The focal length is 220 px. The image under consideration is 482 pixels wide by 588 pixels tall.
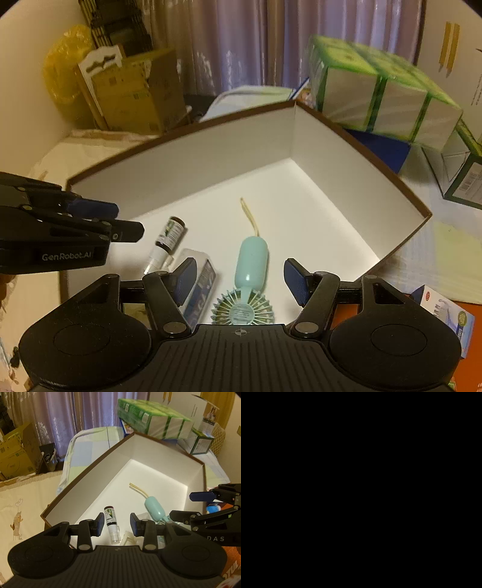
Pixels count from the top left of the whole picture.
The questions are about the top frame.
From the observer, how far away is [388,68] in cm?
24.0

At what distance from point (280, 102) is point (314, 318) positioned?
0.971ft

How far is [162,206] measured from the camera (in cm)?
33.3

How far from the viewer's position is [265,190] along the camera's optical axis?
34.3 cm

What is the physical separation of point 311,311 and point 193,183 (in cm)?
28.8

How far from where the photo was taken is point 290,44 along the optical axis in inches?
40.53

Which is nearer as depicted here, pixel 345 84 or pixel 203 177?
pixel 345 84

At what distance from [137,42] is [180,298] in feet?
6.141

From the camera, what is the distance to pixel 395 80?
0.693 feet

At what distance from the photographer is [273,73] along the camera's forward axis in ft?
3.906

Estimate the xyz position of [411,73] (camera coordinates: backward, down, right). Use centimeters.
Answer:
(-24.8, -23.4, 29.4)

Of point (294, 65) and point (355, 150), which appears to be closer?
point (355, 150)

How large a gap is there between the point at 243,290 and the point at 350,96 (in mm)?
279

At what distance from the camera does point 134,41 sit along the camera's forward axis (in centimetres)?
120.0

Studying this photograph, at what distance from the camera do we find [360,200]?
25.9cm

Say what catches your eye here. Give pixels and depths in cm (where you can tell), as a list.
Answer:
- mint handheld fan (249,271): 24.0 cm
- clear plastic case (200,277)
- pale cord (249,213)

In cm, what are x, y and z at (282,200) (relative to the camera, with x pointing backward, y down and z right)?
(-33.1, -1.3, 6.1)

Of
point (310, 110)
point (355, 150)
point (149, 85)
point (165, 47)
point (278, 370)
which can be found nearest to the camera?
point (278, 370)
